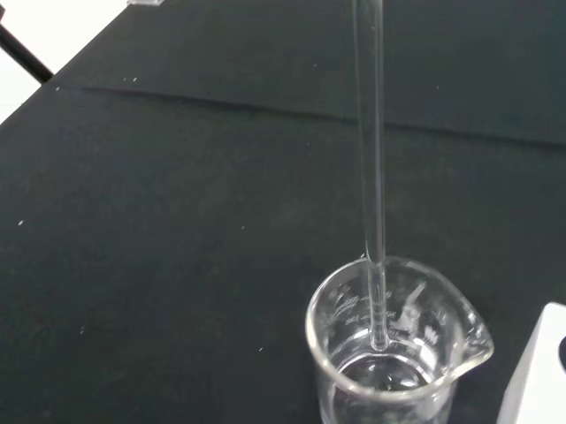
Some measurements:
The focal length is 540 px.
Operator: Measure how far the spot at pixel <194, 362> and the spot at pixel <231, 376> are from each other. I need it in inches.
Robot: Approx. 1.0 inches
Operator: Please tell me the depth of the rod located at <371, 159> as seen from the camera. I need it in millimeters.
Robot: Approx. 437 millimeters
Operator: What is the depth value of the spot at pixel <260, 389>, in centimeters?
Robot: Approx. 31.5 centimeters
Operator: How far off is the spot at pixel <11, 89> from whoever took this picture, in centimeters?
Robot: Approx. 55.8 centimeters
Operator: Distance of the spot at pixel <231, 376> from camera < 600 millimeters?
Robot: Yep
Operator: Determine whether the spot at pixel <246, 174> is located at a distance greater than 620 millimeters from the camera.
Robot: Nope
